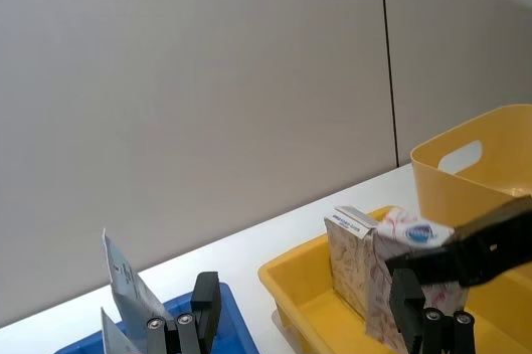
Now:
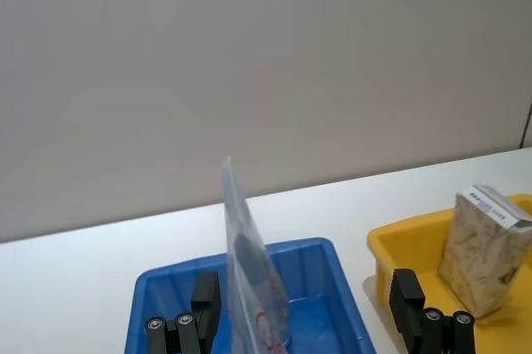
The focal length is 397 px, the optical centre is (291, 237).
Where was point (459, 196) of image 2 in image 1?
[325, 220]
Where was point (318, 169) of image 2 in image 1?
[220, 222]
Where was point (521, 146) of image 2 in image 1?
[398, 166]
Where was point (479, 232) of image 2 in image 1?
[347, 247]
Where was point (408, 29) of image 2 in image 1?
[267, 90]
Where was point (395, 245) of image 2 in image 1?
[285, 275]
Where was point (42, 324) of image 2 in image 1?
out of view
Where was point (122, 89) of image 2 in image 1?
[10, 185]
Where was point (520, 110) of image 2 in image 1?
[386, 137]
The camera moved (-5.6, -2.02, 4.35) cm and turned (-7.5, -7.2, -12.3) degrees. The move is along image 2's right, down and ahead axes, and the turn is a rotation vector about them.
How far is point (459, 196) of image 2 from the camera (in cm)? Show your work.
Match in image 1: (325, 220)
Lens distortion: small
With the camera's turn undone = (325, 220) rotated by (7.5, 7.2, 12.3) degrees = (385, 180)
Shift in x = 385 - 459 = -74 px
Pixels from centre = 385 - 291 = 94 px
Depth = (focal length * move right - pixels from centre * move ahead) / shift = (397 * (-5.6) - 94 * 4.35) / (-74) = (-2223.2 - 408.9) / (-74) = -2632.1 / (-74) = 35.6 cm
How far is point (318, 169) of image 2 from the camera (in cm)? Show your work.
Match in image 1: (220, 222)
Lens distortion: small
With the camera's turn undone = (220, 222) rotated by (7.5, 7.2, 12.3) degrees = (280, 161)
Shift in x = 280 - 318 = -38 px
Pixels from centre = 280 - 291 = -11 px
Depth = (focal length * move right - pixels from centre * move ahead) / shift = (397 * (-5.6) - (-11) * 4.35) / (-38) = (-2223.2 - (-47.85)) / (-38) = -2175.35 / (-38) = 57.2 cm
